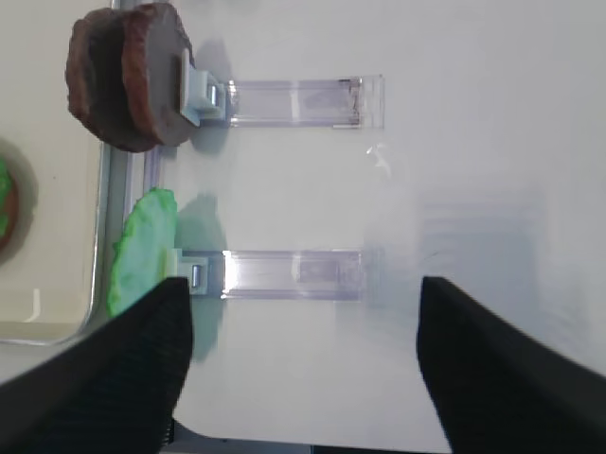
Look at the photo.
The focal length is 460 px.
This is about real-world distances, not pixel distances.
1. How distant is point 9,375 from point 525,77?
Roughly 43 centimetres in a straight line.
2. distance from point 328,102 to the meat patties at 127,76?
I'd say 14 centimetres.
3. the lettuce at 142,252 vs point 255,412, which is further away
That would be point 255,412.
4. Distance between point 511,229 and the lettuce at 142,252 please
It's about 24 centimetres.
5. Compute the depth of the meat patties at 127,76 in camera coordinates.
Approximately 26 centimetres.
